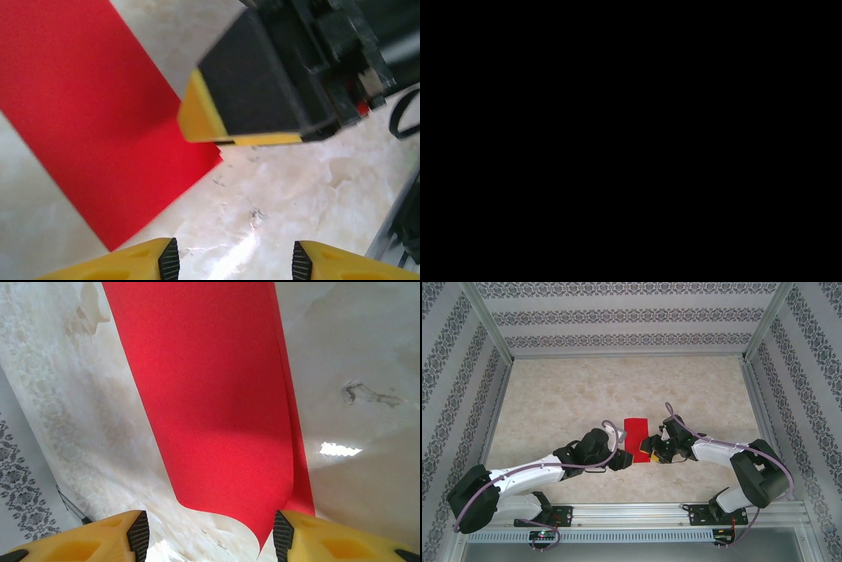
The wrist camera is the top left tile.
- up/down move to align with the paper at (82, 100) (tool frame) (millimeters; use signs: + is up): +18
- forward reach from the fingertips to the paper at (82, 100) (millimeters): 107
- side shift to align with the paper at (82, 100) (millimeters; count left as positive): +97
